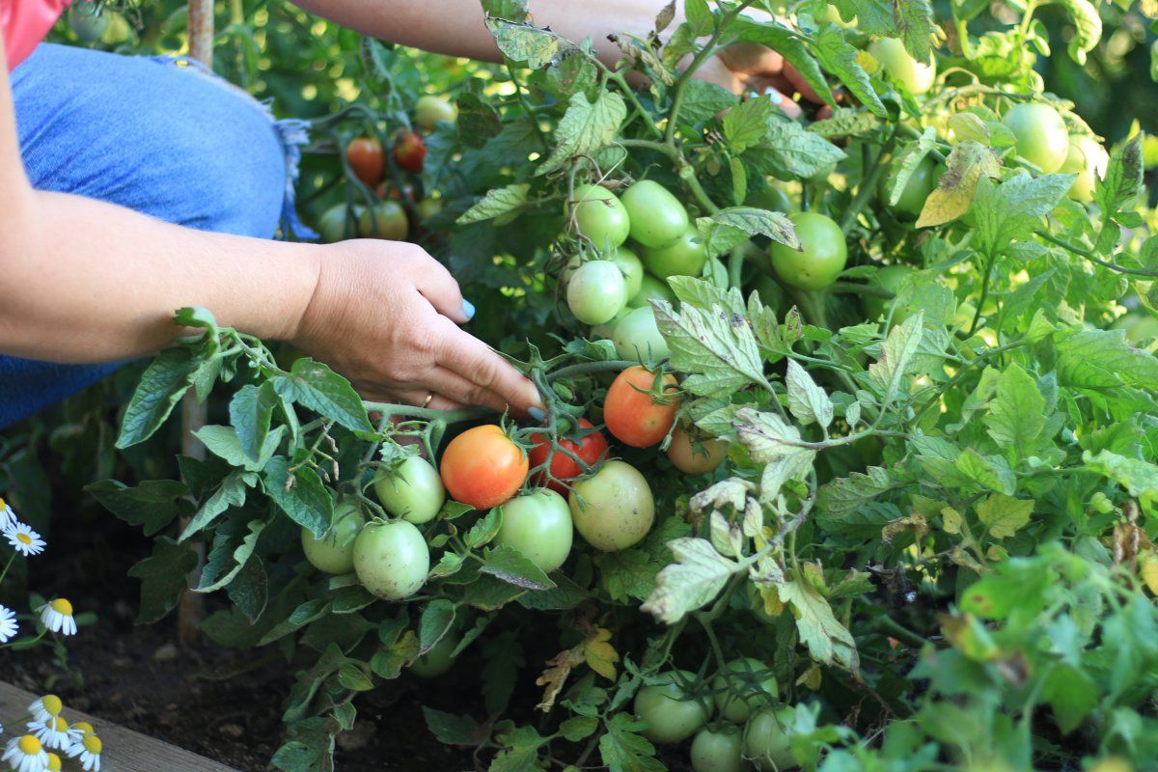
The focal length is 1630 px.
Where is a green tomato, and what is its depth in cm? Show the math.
Pixel: (613, 507)
Endpoints: (601, 549), (624, 463)
Size in the image = √((624 − 601)² + (549 − 463)²) = 89 px
Real size ≈ 6.0 cm
Depth = focal length × real size / size in the image = 1630 × 6.0 / 89 = 109.9 cm
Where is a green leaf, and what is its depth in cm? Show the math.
Pixel: (585, 128)
Endpoints: (537, 174), (620, 96)
Size in the image = √((620 − 537)² + (174 − 96)²) = 114 px
Real size ≈ 8.0 cm
Depth = focal length × real size / size in the image = 1630 × 8.0 / 114 = 114.4 cm
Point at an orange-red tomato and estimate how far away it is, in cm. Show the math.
Pixel: (482, 466)
Endpoints: (442, 476), (526, 457)
Size in the image = √((526 − 442)² + (476 − 457)²) = 86 px
Real size ≈ 5.6 cm
Depth = focal length × real size / size in the image = 1630 × 5.6 / 86 = 106.1 cm
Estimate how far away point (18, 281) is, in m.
0.970
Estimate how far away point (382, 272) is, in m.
1.113
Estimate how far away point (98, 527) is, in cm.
158.7
